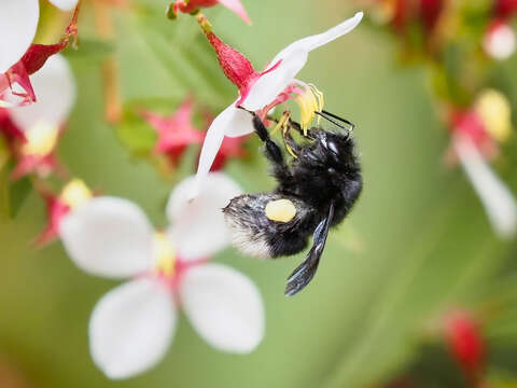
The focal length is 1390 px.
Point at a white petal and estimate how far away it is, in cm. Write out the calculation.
Pixel: (293, 64)
Edge pixels: (243, 106), (361, 12)
Size in pixels = √((361 - 243)² + (106 - 12)²) = 151 px
Real size ≈ 1.3 cm
Depth = focal length × real size / size in pixels = 1390 × 1.3 / 151 = 12.0 cm
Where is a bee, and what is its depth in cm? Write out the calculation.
Pixel: (298, 196)
Edge pixels: (266, 257), (339, 119)
Size in pixels = √((339 - 266)² + (257 - 119)²) = 156 px
Real size ≈ 1.5 cm
Depth = focal length × real size / size in pixels = 1390 × 1.5 / 156 = 13.4 cm
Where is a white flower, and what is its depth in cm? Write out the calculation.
Pixel: (163, 277)
Edge pixels: (70, 212), (255, 346)
Size in pixels = √((255 - 70)² + (346 - 212)²) = 228 px
Real size ≈ 2.6 cm
Depth = focal length × real size / size in pixels = 1390 × 2.6 / 228 = 15.9 cm
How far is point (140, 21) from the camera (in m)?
0.150
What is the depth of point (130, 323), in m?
0.155
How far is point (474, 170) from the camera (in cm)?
18.4
